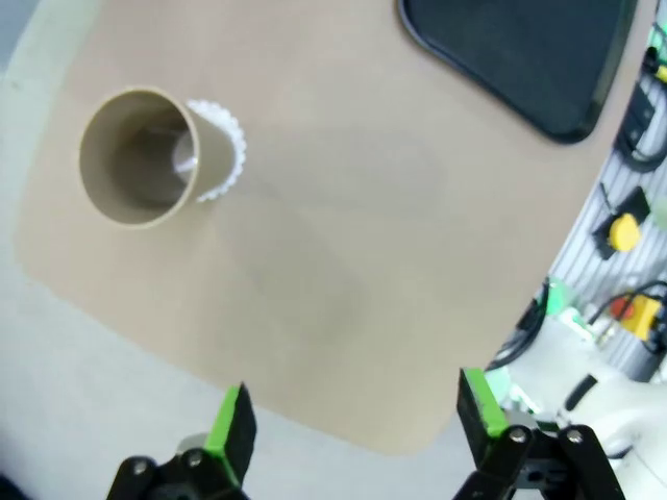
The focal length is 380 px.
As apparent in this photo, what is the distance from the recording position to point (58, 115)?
0.993ft

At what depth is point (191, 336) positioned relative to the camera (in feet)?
1.277

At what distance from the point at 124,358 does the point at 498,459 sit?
1.686 ft

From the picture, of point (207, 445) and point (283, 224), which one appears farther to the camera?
point (283, 224)

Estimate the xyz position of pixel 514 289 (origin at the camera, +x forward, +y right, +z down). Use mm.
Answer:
(416, 225, 37)

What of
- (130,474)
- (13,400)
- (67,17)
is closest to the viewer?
(130,474)

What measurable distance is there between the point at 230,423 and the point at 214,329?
0.305m

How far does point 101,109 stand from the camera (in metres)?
0.182

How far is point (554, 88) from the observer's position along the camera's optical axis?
0.309 m

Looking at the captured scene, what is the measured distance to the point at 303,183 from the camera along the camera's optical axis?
1.201ft

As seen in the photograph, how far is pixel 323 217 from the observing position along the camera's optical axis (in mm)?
378

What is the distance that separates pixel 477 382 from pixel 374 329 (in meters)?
0.312

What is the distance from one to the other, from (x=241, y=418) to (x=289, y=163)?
0.935ft

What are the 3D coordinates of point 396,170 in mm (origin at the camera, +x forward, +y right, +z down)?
(367, 70, -88)

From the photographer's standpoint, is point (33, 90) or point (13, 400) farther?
point (13, 400)

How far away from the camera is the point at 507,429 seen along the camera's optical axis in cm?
8.9

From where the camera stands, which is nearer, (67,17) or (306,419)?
(67,17)

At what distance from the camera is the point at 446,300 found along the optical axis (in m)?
0.419

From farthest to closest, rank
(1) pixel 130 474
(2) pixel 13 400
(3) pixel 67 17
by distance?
(2) pixel 13 400, (3) pixel 67 17, (1) pixel 130 474

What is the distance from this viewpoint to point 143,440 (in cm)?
48.6

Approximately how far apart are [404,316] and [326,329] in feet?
0.296

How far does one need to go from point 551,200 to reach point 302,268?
0.298m

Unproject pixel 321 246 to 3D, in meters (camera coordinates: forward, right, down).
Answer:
(0.387, -0.005, -0.012)
